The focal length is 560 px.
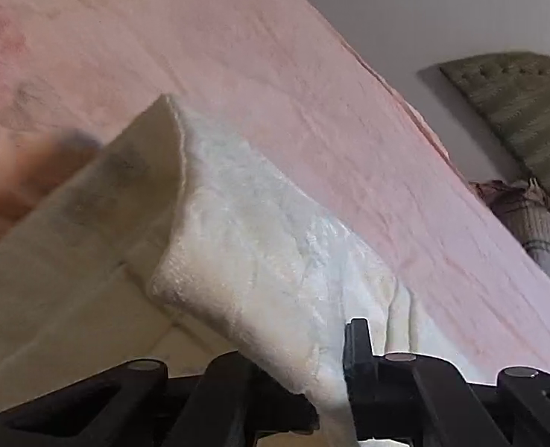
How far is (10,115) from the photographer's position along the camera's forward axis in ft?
0.66

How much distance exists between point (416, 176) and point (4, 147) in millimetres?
429

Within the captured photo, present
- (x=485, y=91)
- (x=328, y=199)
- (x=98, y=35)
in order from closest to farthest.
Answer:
(x=98, y=35) < (x=328, y=199) < (x=485, y=91)

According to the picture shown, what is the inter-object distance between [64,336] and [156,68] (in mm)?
174

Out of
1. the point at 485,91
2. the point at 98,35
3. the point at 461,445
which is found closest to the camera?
the point at 461,445

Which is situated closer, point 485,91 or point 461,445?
point 461,445

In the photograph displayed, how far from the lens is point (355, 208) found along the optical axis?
1.296 ft

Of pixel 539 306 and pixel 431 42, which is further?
pixel 431 42

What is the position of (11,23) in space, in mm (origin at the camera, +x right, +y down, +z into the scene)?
(-122, -88, 222)

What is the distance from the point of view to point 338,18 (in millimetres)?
1372

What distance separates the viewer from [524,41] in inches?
49.32

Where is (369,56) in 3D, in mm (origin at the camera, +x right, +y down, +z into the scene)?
(240, -435, 1391)

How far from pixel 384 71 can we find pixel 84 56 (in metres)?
1.24

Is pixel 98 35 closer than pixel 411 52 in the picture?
Yes

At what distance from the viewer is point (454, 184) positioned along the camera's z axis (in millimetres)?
631

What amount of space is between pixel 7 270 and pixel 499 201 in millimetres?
1326

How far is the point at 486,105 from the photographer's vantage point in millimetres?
1319

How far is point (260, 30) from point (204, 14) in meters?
0.08

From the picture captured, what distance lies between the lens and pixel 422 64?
4.456 ft

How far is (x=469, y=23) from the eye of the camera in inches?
50.24

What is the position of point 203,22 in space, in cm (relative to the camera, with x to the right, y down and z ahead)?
(-5.3, -14.0, 37.4)

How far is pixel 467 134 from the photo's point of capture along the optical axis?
1.39 meters

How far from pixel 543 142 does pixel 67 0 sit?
132.9cm
